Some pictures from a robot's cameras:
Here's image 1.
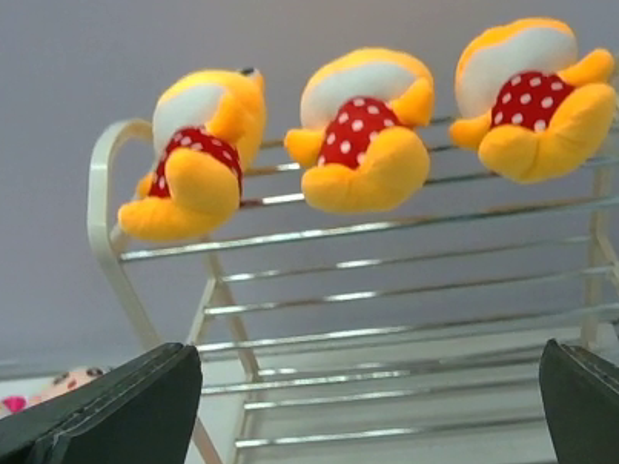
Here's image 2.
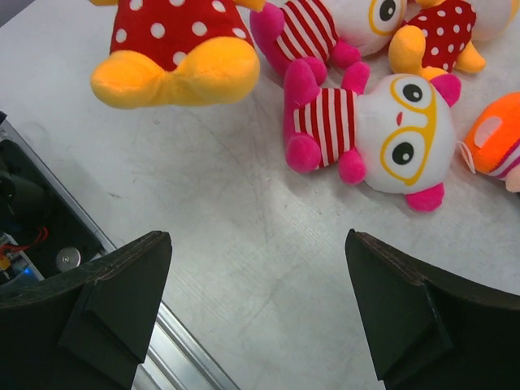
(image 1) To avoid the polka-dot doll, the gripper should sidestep left.
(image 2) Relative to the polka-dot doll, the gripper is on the right.
